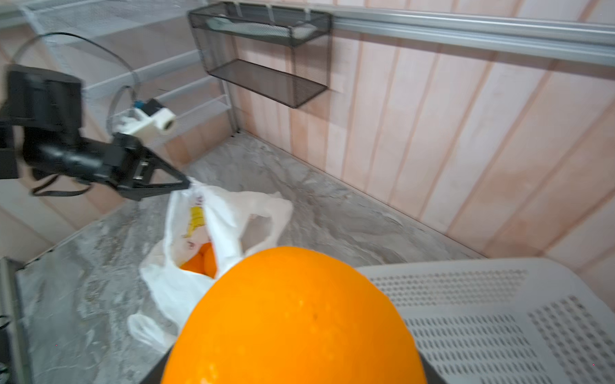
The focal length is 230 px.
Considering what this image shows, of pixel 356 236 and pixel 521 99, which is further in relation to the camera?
pixel 356 236

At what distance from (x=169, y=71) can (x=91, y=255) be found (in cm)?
48.0

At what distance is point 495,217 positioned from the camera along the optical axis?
48.1 centimetres

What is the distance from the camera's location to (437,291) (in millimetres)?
387

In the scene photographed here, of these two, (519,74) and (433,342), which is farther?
(433,342)

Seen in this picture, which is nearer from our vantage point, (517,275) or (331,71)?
(517,275)

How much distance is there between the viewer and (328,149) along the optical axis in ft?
2.175

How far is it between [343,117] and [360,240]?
11.19 inches

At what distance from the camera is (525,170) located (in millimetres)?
411

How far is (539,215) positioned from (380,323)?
0.535 m

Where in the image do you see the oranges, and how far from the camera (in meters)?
(295, 324), 0.056 meters

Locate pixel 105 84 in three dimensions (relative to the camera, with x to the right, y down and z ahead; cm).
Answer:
(-46.6, -23.1, 49.4)

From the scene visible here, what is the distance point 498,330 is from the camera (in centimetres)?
40.8

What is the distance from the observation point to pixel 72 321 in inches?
17.27

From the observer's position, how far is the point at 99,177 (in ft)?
0.922

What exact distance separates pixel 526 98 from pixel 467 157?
12.1cm

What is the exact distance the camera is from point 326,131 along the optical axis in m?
0.635

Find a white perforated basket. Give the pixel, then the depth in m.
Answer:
(512, 320), 0.418 m

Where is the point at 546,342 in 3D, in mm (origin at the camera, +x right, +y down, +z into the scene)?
(374, 220, 389)
